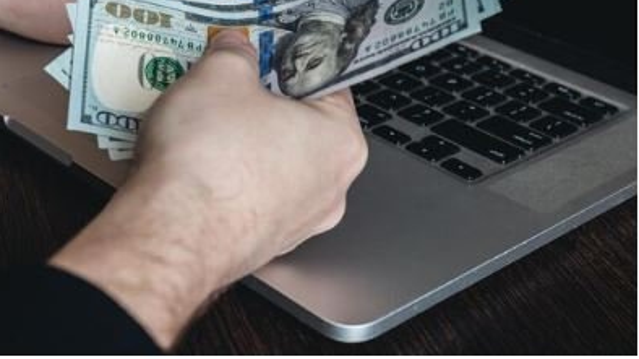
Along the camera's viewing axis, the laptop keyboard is 763 millimeters out.
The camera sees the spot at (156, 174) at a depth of 626 millimeters.
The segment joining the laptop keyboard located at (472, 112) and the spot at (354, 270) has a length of 137 millimeters.
